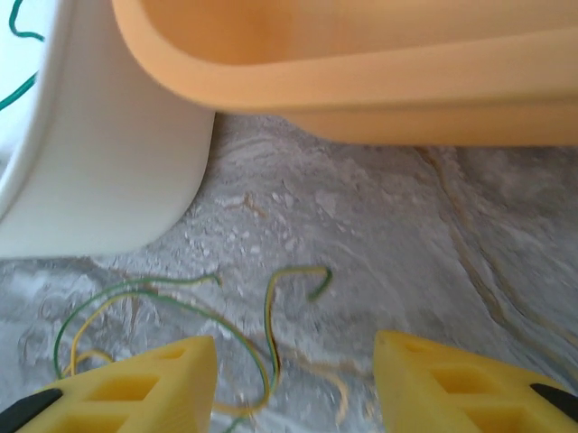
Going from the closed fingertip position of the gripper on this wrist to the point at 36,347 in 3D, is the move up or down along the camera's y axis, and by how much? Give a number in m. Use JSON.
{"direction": "down", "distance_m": 0.038}

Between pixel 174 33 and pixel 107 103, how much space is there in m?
0.031

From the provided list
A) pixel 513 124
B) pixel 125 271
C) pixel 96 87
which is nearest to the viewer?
pixel 513 124

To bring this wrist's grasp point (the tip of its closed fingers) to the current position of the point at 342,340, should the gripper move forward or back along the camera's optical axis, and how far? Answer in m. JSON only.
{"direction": "forward", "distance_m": 0.027}

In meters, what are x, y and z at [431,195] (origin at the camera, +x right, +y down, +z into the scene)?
(0.046, -0.007, 0.114)

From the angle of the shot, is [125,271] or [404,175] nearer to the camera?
[404,175]

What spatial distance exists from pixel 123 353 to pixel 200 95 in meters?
0.146

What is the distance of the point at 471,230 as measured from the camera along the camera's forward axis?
10.7 centimetres

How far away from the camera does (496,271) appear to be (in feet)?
0.336

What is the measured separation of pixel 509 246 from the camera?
0.334ft

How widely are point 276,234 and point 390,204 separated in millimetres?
44

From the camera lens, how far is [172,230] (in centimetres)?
16.2

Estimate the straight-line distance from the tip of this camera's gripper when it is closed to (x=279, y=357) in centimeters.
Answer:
4.0

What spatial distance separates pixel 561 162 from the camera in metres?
0.099

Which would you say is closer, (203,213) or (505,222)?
(505,222)

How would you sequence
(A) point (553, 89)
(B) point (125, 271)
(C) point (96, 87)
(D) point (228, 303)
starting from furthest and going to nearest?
1. (B) point (125, 271)
2. (D) point (228, 303)
3. (C) point (96, 87)
4. (A) point (553, 89)

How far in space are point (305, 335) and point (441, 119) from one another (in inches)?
3.45

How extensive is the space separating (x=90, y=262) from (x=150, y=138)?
10.6 centimetres

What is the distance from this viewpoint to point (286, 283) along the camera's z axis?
0.132 metres

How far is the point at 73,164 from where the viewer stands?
9.4 centimetres

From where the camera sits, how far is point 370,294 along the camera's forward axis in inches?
4.65

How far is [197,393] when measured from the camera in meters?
0.078

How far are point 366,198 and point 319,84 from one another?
0.240 feet

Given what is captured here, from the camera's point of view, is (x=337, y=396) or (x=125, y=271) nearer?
(x=337, y=396)

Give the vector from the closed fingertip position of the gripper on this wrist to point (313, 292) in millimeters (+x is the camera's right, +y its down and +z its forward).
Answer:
(7, -8, 34)

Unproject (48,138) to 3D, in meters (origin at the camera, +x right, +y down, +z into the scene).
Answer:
(-0.059, -0.019, 0.085)

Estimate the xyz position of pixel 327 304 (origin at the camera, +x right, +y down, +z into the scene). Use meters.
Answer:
(0.013, 0.031, 0.124)
